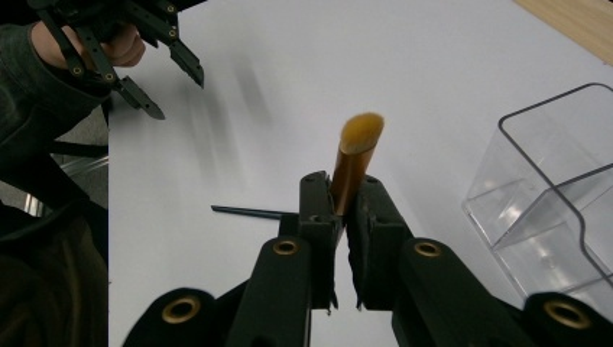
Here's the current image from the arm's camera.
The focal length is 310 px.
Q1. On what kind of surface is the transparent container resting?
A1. A plain white tabletop

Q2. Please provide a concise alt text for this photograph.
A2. A black gripper holds a brush with yellowish bristles above a white surface, near a clear plastic container.

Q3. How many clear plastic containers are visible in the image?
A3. There is one clear plastic container visible.

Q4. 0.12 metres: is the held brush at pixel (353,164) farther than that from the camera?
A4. Nope

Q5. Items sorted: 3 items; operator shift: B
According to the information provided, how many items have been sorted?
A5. Three items have been sorted.

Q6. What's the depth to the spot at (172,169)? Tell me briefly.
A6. 0.338 metres or so.

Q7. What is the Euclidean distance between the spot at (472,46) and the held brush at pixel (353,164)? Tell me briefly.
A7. Best guess: 0.323 metres.

